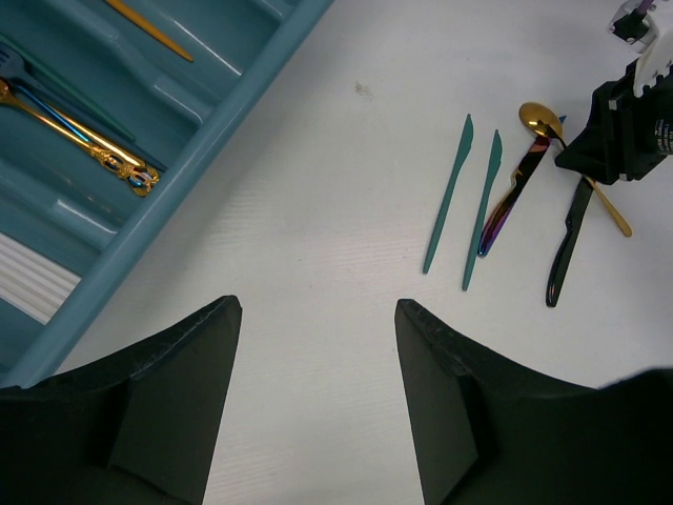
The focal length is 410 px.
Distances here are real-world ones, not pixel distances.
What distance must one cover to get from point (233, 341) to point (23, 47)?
334 millimetres

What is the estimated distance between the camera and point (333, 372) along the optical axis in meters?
0.377

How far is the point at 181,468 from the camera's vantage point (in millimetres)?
97

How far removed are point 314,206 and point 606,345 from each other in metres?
0.369

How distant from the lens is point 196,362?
0.106m

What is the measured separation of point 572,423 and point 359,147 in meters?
0.388

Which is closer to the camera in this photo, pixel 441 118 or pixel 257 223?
pixel 257 223

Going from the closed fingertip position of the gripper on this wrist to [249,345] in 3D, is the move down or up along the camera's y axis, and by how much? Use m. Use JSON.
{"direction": "down", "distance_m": 0.059}

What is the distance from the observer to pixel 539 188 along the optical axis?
18.33 inches

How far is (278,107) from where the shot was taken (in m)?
0.394

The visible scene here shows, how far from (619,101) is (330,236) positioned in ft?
0.938

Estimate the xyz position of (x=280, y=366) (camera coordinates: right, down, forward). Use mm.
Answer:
(-46, 95, 365)

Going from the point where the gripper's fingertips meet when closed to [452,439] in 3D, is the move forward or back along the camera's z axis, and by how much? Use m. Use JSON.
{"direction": "back", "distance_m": 0.067}

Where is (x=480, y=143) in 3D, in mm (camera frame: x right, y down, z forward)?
(163, -127, 451)

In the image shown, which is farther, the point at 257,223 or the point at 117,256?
the point at 257,223

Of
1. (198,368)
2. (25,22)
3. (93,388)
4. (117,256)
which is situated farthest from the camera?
(25,22)

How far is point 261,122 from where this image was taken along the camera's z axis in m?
0.388

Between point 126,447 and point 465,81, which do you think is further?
point 465,81

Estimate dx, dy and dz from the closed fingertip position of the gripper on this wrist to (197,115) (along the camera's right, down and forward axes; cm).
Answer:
(-9.9, -12.8, 16.6)

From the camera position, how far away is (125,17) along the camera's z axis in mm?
355

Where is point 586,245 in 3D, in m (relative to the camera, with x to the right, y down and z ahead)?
(0.295, -0.016, 0.474)

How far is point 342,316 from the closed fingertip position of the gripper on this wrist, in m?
0.240

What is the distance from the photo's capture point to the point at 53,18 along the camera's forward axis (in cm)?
29.2

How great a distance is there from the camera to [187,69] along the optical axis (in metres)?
0.360

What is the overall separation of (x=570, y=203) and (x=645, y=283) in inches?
5.48

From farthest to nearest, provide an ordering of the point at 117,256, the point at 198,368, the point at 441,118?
the point at 441,118 > the point at 117,256 > the point at 198,368

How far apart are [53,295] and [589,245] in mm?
542
